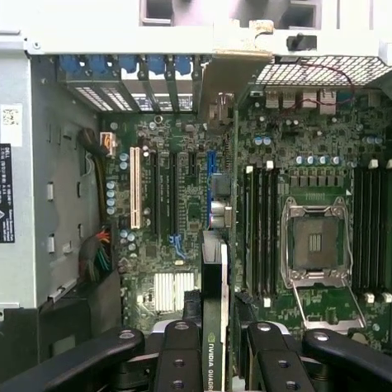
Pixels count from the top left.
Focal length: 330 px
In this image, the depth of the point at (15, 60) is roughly 208 millimetres.
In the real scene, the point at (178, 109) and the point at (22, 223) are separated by 193 millimetres, point to point.
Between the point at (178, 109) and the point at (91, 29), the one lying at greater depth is the point at (178, 109).
